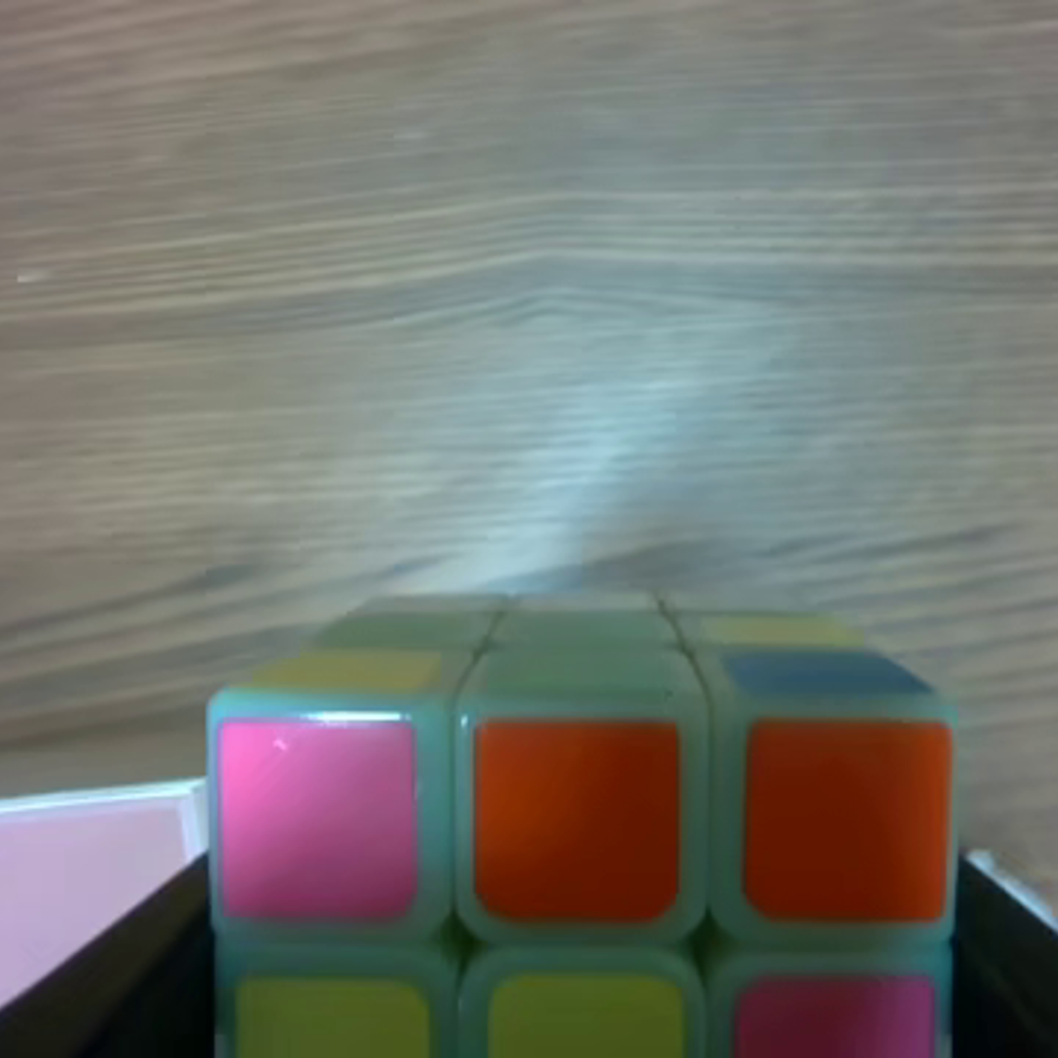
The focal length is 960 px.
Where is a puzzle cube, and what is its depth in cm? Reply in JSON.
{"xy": [586, 747], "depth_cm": 6.8}
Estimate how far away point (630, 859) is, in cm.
6.8
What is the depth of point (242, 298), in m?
0.340
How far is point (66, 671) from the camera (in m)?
0.344
